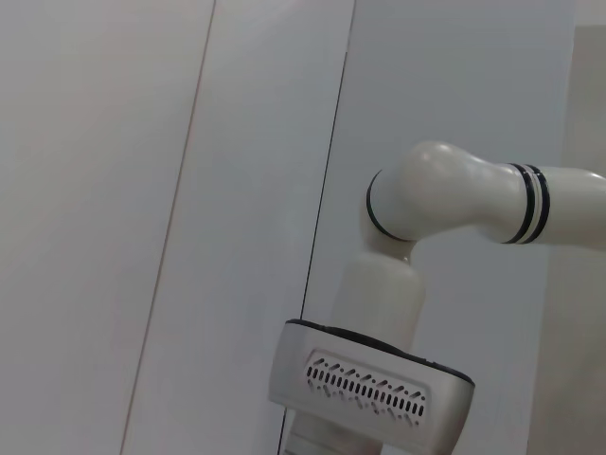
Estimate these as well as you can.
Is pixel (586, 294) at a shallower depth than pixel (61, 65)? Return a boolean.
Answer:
false
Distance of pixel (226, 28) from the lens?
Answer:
roughly 30.2 inches
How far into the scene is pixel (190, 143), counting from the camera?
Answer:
roughly 28.3 inches
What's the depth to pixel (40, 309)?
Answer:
roughly 21.5 inches
